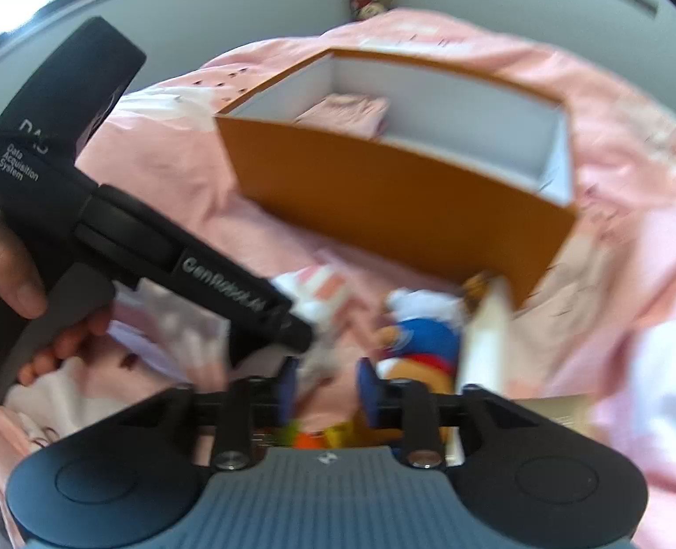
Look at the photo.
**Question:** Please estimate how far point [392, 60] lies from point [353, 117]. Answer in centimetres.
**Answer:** I'd say 9.9 centimetres.

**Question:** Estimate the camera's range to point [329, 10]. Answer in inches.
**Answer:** Close to 59.9 inches.

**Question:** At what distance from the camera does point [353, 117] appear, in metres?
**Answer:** I'd estimate 0.328 metres.

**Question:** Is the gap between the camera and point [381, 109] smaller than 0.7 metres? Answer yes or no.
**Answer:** yes

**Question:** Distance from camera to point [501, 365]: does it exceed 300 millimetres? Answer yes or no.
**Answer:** no

